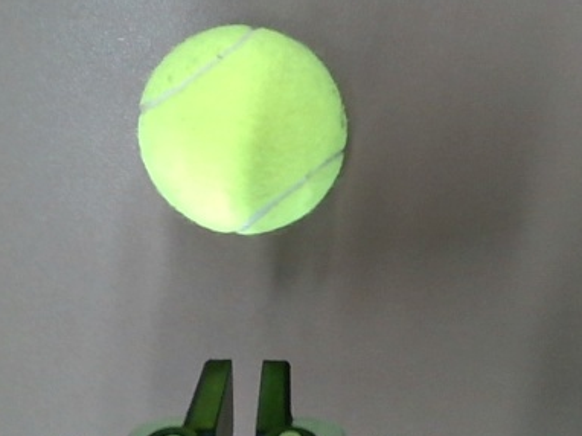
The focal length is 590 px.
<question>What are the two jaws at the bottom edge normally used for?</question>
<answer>They are used for gripping and holding objects.</answer>
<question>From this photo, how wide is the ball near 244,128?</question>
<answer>65 mm</answer>
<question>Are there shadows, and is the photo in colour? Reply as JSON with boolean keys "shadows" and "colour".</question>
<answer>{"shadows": true, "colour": true}</answer>
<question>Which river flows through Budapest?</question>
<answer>The Danube flows through Budapest.</answer>
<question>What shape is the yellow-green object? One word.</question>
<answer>Round</answer>
